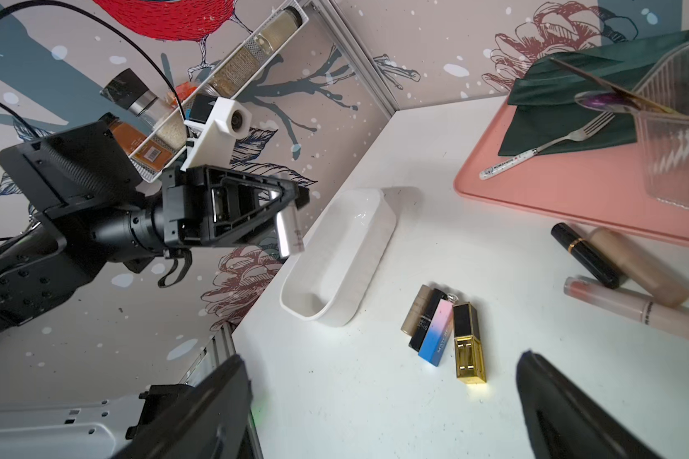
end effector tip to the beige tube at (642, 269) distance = 28 centimeters
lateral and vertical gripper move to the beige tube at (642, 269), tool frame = right by 23 centimeters and down by 7 centimeters
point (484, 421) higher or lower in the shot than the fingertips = lower
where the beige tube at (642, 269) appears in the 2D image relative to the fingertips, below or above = above
